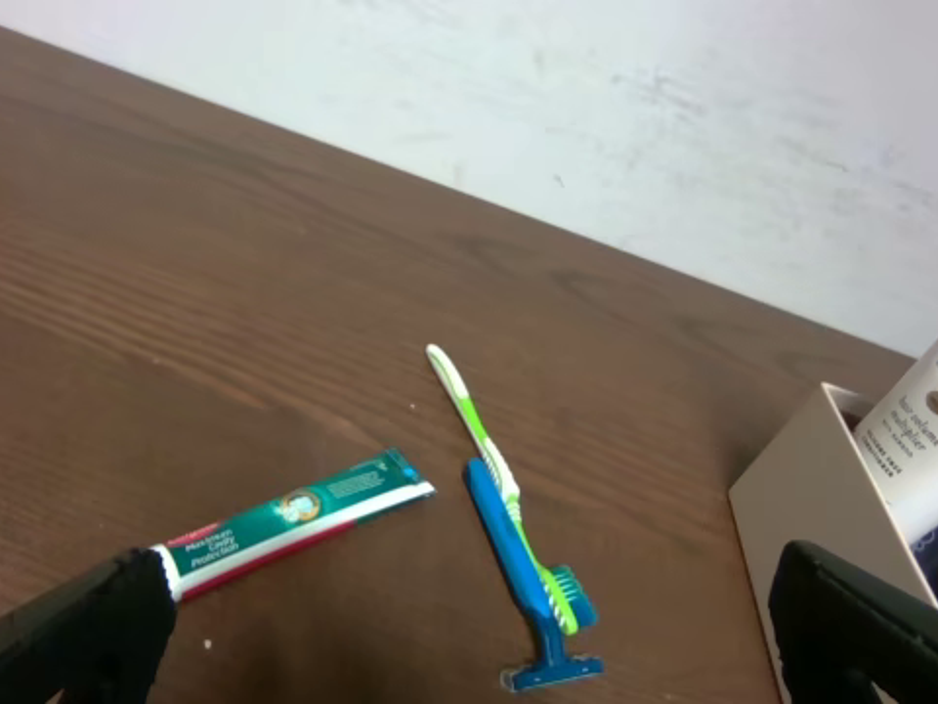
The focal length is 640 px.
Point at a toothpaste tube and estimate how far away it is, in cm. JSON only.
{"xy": [245, 540], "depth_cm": 23.9}
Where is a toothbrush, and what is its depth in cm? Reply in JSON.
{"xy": [565, 597], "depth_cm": 27.4}
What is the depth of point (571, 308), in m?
0.496
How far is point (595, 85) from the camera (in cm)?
53.1
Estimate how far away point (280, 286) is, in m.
0.401
